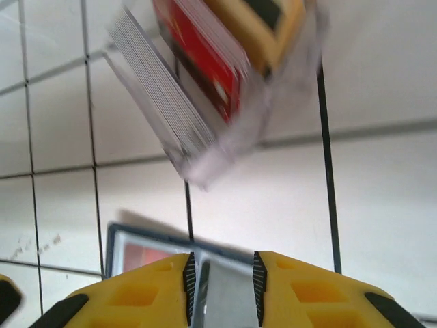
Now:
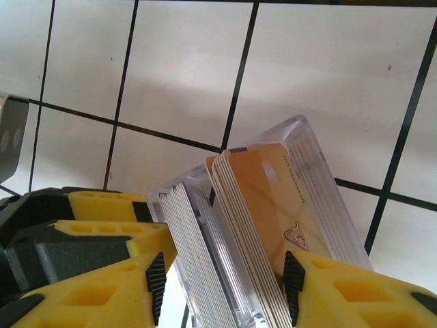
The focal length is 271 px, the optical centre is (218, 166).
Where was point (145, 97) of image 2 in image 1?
[104, 24]
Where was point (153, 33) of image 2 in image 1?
out of view
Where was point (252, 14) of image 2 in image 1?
out of view
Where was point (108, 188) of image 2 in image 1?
[93, 118]
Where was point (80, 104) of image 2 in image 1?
[57, 63]
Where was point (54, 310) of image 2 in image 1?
on the gripper
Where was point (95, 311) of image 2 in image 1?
on the gripper
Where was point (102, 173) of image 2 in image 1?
[85, 108]
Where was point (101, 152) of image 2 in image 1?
[81, 90]
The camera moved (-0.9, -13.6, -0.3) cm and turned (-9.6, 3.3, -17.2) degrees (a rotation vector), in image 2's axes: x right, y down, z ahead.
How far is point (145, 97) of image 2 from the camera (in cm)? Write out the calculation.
Same point in image 1: (104, 24)
Lens distortion: small
With the camera's turn undone = (104, 24) rotated by (9.6, -3.3, 17.2) degrees = (132, -80)
Shift in y = -80 - 97 = -177 px
Pixels from centre = -80 - 166 = -246 px
Depth = (focal length * move down - pixels from centre * move ahead) / shift = (271 * (-13.6) - (-246) * (-0.3)) / (-177) = (-3685.6 - 73.8) / (-177) = -3759.4 / (-177) = 21.2 cm
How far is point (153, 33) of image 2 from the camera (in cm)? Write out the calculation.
Same point in image 1: out of view, so can't triangulate
Estimated depth: about 20.5 cm
